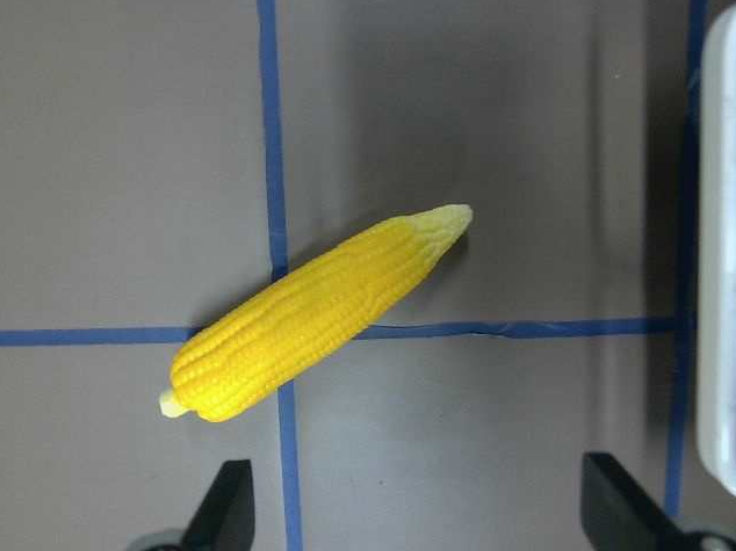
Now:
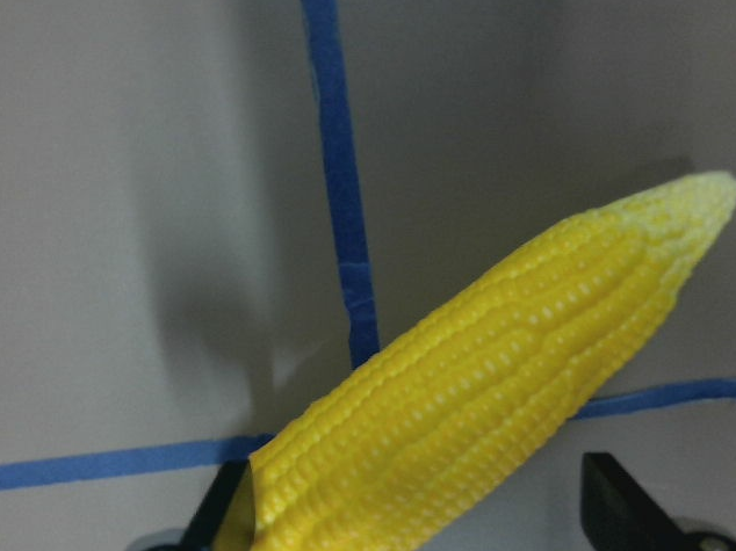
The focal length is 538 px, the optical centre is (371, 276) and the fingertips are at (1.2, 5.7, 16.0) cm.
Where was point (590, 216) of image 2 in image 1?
[395, 217]
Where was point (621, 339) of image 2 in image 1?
[396, 275]
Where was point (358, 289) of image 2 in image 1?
[278, 248]
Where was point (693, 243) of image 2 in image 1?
[441, 236]
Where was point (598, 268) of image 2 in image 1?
[389, 240]
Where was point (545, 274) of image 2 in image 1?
[365, 241]
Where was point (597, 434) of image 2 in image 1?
[407, 347]
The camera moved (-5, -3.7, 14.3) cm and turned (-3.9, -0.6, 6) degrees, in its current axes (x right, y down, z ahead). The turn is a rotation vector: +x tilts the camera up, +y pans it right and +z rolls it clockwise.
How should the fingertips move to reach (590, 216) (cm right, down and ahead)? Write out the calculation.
In image 1: (395, 217)
Lens distortion: small
Without the rotation = (395, 217) rotated by (3.9, 0.6, -6) degrees = (393, 177)
Disparity in x = 393 - 590 = -197 px
Pixels from centre = 393 - 371 = 22 px
Depth = (focal length * move right - pixels from centre * move ahead) / disparity = (538 * (-5) - 22 * 14.3) / (-197) = (-2690 - 314.6) / (-197) = -3004.6 / (-197) = 15.3 cm
Right of the camera = (x - centre x) * depth / focal length = (590 - 371) * 15.3 / 538 = 6.2 cm
Down from the camera = (y - centre y) * depth / focal length = (216 - 276) * 15.3 / 538 = -1.7 cm
Offset = (right, down, depth) - fingertips = (6.2, -1.7, 15.3) - (1.2, 5.7, 16.0) = (5.0, -7.4, -0.7) cm
Is that point where the fingertips would close? no
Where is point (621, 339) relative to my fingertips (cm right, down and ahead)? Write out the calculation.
In image 1: (396, 275)
Lens distortion: small
Without the rotation = (396, 275) rotated by (3.9, 0.6, -6) degrees = (400, 235)
Disparity in x = 400 - 621 = -221 px
Pixels from centre = 400 - 371 = 29 px
Depth = (focal length * move right - pixels from centre * move ahead) / disparity = (538 * (-5) - 29 * 14.3) / (-221) = (-2690 - 414.7) / (-221) = -3104.7 / (-221) = 14.0 cm
Right of the camera = (x - centre x) * depth / focal length = (621 - 371) * 14.0 / 538 = 6.5 cm
Down from the camera = (y - centre y) * depth / focal length = (339 - 276) * 14.0 / 538 = 1.6 cm
Offset = (right, down, depth) - fingertips = (6.5, 1.6, 14.0) - (1.2, 5.7, 16.0) = (5.3, -4.1, -2.0) cm
Is that point where the fingertips would close? no
